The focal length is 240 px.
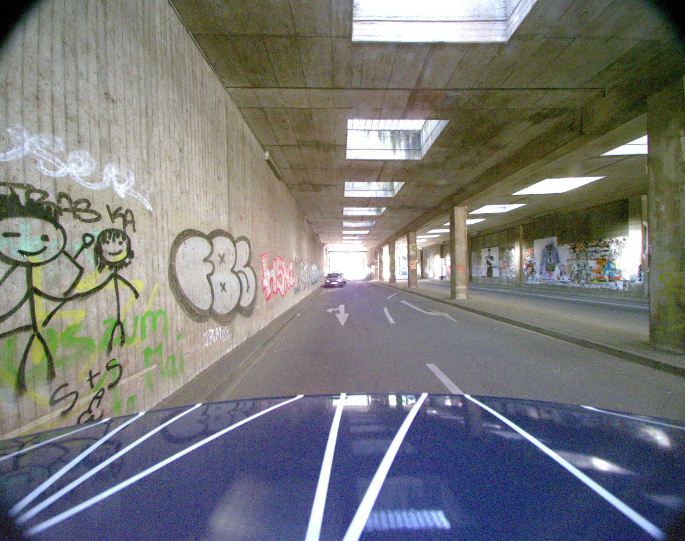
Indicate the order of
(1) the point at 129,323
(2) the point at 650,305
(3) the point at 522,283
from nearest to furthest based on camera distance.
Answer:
(1) the point at 129,323 < (2) the point at 650,305 < (3) the point at 522,283

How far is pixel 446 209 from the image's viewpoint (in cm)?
1120

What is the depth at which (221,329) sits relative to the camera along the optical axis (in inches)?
166

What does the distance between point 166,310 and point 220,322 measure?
52.0 inches

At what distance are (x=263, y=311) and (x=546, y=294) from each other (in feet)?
52.8

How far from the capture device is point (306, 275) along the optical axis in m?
14.7

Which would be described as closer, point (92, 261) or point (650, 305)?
point (92, 261)

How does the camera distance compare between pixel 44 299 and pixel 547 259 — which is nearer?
pixel 44 299

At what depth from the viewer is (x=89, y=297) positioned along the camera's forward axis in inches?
79.8

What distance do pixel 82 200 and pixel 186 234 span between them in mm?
1306

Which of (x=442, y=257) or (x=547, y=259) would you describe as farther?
(x=442, y=257)

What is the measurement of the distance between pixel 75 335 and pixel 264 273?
4.77 m

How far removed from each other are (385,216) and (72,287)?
13953 mm

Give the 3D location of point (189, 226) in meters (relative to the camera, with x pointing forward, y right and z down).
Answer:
(3.43, -2.20, -0.66)

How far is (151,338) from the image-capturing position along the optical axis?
268 cm

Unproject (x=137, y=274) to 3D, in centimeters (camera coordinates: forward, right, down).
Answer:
(252, -217, 1)

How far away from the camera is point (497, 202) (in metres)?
12.0

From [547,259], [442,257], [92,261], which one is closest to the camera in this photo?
[92,261]

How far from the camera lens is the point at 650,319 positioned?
151 inches

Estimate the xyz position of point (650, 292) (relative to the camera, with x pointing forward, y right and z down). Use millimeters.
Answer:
(3848, 4906, 304)

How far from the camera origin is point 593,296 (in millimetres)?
12058

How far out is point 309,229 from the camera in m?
16.3

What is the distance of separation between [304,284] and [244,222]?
8493mm
